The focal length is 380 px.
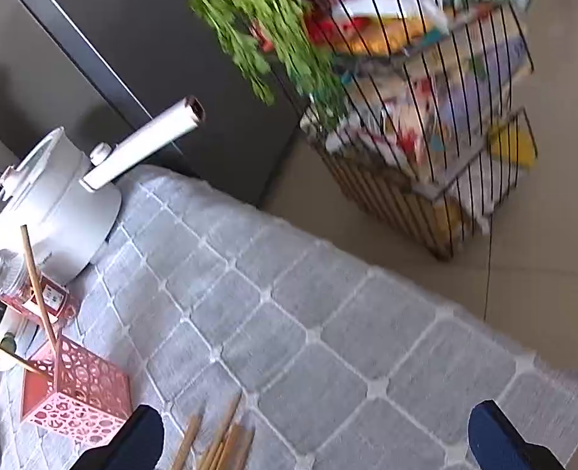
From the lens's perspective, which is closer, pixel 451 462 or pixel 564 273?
pixel 451 462

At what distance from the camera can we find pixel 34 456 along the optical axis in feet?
1.216

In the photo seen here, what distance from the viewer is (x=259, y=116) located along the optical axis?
0.914 meters

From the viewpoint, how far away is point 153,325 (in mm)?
401

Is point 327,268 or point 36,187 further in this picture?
point 36,187

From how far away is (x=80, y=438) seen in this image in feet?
1.031

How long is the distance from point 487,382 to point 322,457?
121mm

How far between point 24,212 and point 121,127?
0.297 metres

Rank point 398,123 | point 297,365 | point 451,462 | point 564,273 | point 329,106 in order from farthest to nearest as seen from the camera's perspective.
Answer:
point 564,273 → point 398,123 → point 329,106 → point 297,365 → point 451,462

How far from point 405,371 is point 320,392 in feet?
0.210

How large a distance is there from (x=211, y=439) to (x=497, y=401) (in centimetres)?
22.3

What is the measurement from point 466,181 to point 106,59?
621mm

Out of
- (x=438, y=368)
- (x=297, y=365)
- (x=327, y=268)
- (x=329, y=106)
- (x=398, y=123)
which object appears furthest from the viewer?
(x=398, y=123)

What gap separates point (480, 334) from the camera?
0.746 ft

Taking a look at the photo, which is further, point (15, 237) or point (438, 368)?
point (15, 237)

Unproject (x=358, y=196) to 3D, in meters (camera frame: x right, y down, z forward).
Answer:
(0.127, -0.074, 0.703)

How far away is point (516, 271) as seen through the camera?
22.10 inches

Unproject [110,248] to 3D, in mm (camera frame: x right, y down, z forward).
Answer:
(-281, 12, 555)

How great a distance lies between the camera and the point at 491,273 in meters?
0.581

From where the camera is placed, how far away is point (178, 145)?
702 millimetres

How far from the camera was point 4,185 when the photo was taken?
492 millimetres

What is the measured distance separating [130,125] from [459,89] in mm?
572

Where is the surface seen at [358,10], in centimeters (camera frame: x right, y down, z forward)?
(6.9, -24.8, 35.8)
